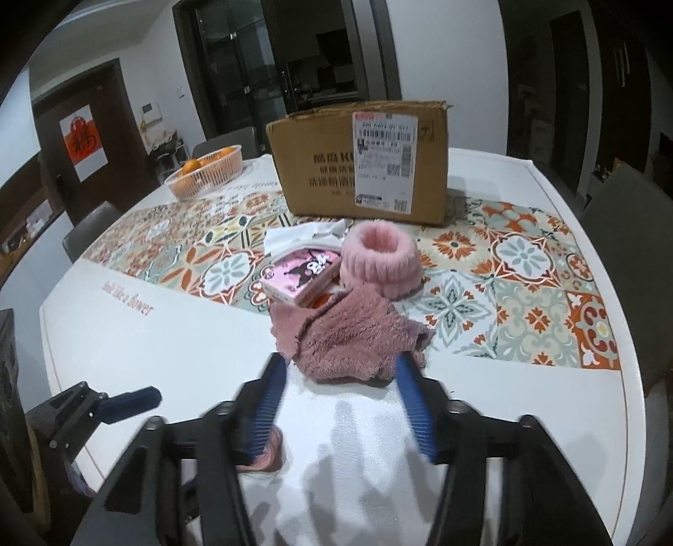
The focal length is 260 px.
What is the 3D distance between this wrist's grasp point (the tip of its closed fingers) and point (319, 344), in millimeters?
49

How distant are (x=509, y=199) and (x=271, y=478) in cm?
47.9

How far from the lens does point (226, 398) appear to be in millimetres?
193

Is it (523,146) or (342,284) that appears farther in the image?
(523,146)

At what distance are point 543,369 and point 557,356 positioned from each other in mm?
22

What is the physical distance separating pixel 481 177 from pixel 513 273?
0.914ft

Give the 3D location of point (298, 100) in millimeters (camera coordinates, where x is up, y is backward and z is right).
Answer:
(2671, -2924, -595)

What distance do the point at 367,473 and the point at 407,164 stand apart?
0.297 meters

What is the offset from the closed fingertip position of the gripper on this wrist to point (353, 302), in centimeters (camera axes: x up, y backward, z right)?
(2.7, -5.8, 0.9)

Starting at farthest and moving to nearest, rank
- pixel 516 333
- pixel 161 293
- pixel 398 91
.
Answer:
pixel 398 91, pixel 161 293, pixel 516 333

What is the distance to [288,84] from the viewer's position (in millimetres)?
1277

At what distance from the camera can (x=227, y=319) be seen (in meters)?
0.258

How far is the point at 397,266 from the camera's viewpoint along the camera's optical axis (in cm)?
20.8

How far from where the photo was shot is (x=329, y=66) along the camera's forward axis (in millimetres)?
2652

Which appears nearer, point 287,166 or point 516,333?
point 516,333

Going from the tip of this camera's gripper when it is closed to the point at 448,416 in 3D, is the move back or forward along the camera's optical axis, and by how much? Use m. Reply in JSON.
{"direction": "back", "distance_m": 0.059}

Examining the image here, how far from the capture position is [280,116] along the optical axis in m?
1.505

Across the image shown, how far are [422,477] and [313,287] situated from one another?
186 millimetres

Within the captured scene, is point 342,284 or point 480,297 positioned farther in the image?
point 342,284

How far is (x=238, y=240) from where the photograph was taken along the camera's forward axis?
37.3 cm

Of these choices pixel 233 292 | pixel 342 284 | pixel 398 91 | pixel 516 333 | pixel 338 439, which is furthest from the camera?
pixel 398 91

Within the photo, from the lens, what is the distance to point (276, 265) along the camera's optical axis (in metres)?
0.263

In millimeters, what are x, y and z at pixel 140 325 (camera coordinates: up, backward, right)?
(-50, -276, -275)

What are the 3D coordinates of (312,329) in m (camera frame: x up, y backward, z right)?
(-0.028, -0.178, -0.020)

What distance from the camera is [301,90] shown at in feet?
9.848

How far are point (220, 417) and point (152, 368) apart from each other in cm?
23.3

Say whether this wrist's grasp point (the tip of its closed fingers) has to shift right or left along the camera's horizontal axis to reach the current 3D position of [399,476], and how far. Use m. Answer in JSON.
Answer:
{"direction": "right", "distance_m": 0.038}
